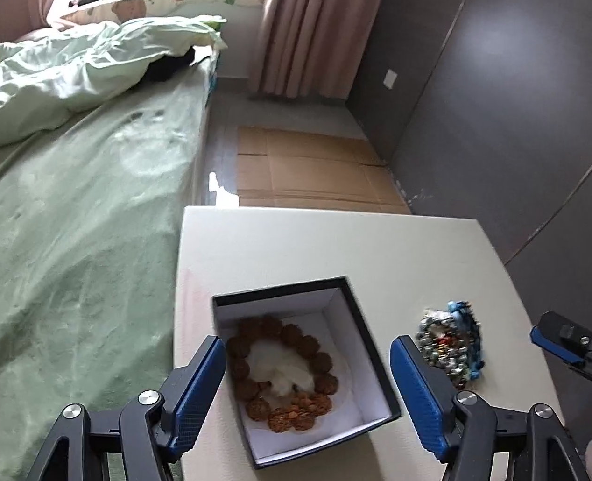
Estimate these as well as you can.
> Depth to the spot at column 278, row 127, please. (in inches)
53.3 in
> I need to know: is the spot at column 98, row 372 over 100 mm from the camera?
Yes
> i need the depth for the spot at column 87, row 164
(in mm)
329 mm
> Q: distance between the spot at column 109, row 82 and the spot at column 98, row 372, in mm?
553 mm
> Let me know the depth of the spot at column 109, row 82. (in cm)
43.4 cm
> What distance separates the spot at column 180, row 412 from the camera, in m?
0.066 m
